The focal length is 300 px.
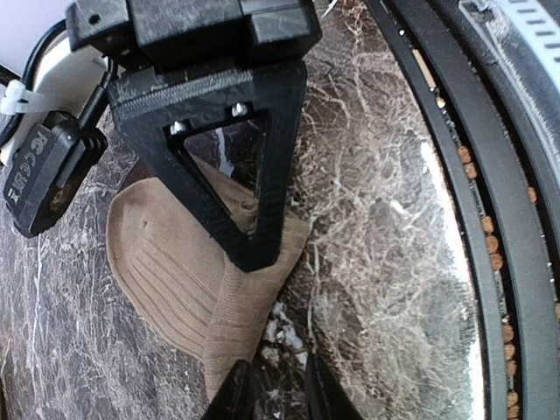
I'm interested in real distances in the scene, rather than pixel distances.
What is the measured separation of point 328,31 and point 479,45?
0.315ft

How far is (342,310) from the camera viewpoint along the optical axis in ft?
0.416

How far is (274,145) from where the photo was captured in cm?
10.2

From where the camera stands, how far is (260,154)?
4.35 inches

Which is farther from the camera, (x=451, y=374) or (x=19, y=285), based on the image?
(x=19, y=285)

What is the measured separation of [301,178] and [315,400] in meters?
0.105

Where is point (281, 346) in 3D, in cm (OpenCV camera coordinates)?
(0.4, 6.4, 13.2)

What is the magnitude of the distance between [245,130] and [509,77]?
6.15 inches

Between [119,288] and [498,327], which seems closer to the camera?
[498,327]

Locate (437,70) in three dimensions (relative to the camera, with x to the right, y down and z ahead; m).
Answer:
(0.091, -0.078, 0.136)

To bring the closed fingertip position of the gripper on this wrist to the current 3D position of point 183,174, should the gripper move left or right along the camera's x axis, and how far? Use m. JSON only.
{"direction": "left", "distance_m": 0.033}

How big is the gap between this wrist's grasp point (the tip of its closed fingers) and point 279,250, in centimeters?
4.7

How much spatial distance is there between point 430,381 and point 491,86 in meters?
0.151

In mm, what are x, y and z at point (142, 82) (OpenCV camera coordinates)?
(-41, -41, 83)

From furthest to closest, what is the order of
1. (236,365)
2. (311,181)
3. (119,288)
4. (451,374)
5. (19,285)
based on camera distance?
1. (19,285)
2. (119,288)
3. (311,181)
4. (451,374)
5. (236,365)

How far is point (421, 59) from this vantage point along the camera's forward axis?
0.142 meters

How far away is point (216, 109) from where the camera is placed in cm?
9.1

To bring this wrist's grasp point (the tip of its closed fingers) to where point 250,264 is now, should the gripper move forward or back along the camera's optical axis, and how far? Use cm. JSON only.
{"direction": "forward", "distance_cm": 3.1}

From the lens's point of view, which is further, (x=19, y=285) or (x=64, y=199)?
(x=19, y=285)

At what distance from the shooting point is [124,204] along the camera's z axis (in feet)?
0.558

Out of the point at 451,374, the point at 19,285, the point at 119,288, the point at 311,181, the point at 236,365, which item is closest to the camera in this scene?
the point at 236,365

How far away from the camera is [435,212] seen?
0.401 ft

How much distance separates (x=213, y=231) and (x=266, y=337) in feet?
0.200

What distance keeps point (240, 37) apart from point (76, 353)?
240 millimetres

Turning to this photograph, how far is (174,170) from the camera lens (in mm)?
98

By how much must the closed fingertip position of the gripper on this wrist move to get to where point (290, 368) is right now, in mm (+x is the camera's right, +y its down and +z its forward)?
(6, 22, 38)

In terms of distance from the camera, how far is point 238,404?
62 mm
